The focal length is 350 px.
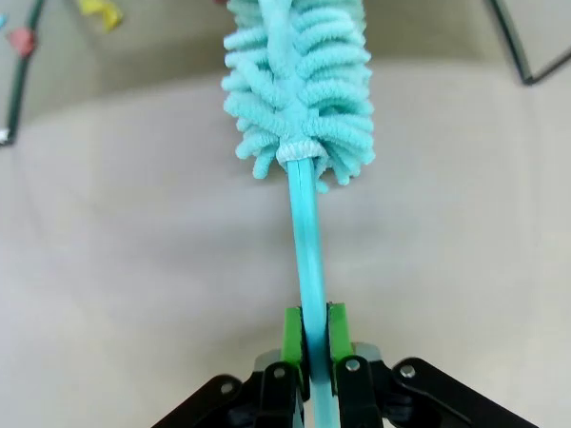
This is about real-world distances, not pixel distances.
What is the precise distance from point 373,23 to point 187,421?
0.235 meters

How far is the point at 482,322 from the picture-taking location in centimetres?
18.3

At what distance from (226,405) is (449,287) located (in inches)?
5.89

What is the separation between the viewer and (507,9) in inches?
7.86

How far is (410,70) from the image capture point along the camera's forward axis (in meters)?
0.197

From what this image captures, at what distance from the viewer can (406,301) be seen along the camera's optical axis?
0.186m

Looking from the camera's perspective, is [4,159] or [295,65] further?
[4,159]

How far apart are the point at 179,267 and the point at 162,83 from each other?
115 millimetres

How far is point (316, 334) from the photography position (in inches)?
5.08

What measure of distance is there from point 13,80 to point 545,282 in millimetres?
428

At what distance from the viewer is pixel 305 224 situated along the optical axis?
0.446 feet

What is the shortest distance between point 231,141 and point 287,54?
0.237ft

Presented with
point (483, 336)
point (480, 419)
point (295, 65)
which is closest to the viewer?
point (480, 419)

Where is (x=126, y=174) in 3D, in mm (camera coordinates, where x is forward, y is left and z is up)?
(195, 97, 24)

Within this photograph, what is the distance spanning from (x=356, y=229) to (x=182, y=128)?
0.117 m

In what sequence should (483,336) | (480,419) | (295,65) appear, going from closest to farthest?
(480,419) → (295,65) → (483,336)

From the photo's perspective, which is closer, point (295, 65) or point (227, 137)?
point (295, 65)

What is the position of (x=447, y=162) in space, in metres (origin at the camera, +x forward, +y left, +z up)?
(0.191, -0.098, 0.032)

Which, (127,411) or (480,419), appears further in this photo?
(127,411)

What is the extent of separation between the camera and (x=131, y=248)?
0.191m

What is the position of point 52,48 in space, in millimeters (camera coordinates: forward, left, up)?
(205, 182, 132)

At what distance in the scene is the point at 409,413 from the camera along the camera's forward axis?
0.088m

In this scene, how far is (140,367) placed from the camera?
18.6cm
